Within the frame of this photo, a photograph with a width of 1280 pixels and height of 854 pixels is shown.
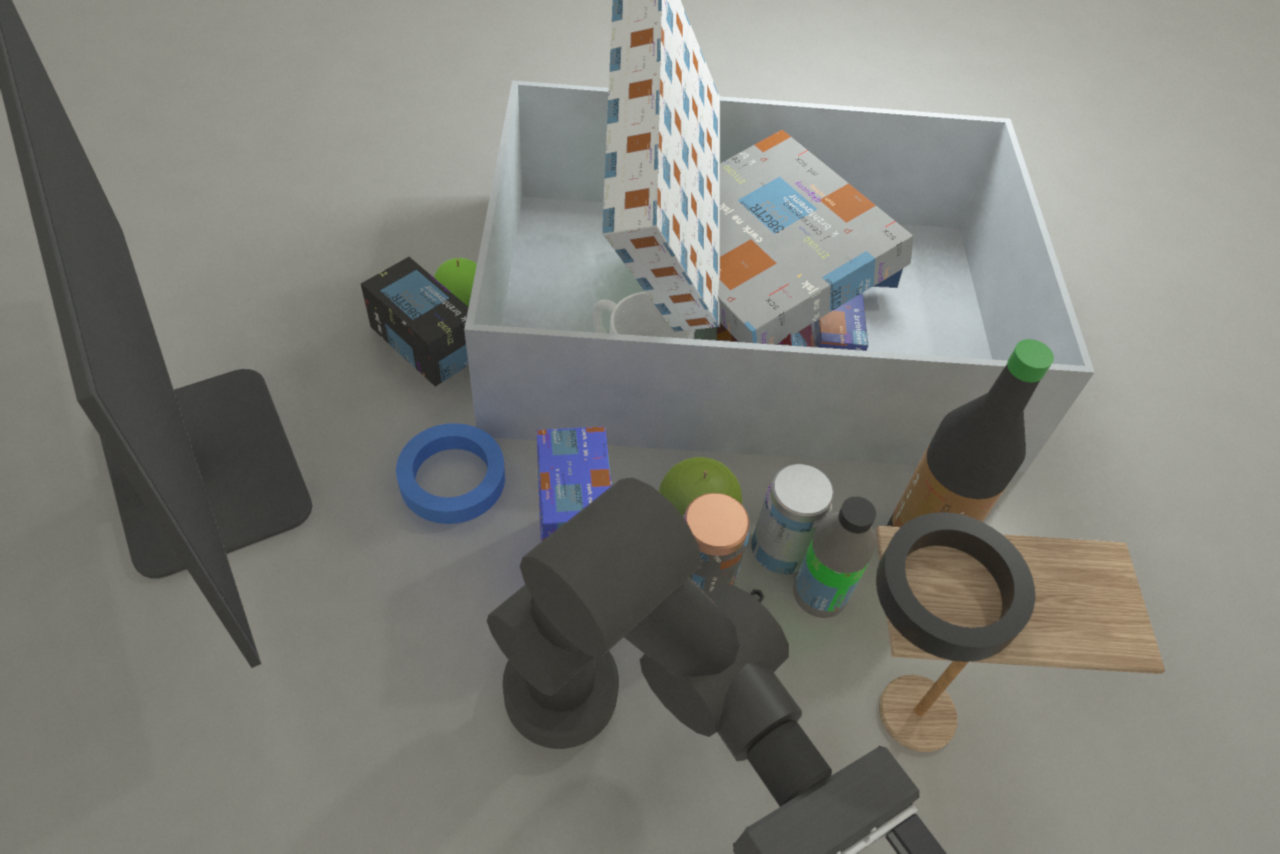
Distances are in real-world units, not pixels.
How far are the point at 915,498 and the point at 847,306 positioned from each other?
0.33 meters

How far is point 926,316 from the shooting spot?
1.18 metres

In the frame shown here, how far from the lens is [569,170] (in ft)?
4.02

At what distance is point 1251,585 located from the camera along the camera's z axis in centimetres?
98.1

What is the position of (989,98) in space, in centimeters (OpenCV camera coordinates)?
(53.9, -50.7, 147.5)

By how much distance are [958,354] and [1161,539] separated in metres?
0.30

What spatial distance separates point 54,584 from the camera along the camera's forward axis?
89.5 cm

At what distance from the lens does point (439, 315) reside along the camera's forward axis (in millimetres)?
1033

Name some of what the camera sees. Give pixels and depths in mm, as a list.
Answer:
- jar (791, 517): 870 mm
- box (418, 319): 1027 mm

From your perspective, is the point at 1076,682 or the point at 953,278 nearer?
the point at 1076,682

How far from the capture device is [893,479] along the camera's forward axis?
1031 mm

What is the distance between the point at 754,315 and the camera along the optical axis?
979mm

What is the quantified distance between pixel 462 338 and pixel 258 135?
515 mm

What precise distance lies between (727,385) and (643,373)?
8.5cm

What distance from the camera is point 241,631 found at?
2.370 ft

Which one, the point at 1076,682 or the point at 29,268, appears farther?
the point at 29,268

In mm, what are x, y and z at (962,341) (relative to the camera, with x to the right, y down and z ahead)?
(390, -103, 1157)

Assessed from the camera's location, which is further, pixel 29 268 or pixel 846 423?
pixel 29 268
